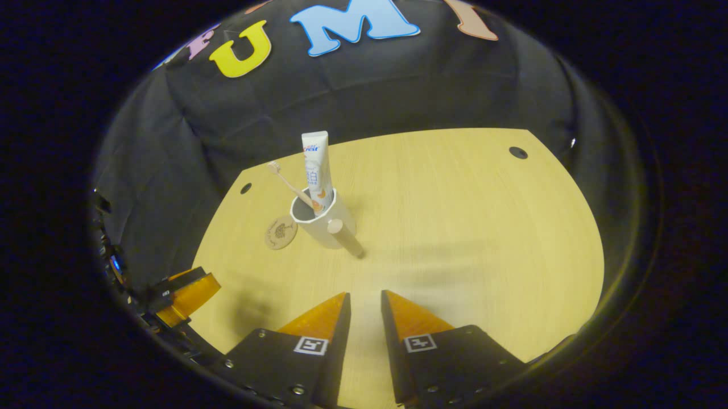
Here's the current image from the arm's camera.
### Between the spot at pixel [354, 309] and the coaster near [280, 233], what's closest to the camera?
The spot at pixel [354, 309].

### Where along the depth axis is the handle near [345, 237], counting from the camera (centimeters)? Round it. Write numbers in words.
Twenty-three centimetres.

### Checking: how far is the cup near [318, 229] from my camera right now (centimeters)? Round it. Write numbers in words.
Twenty-six centimetres.

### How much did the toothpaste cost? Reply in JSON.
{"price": null, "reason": "can't tell from the photo"}

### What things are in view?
Cup, toothpaste tube, toothbrush, coaster, table, colorful letters, dark cloth, gripper jaws

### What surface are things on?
A light wooden tabletop

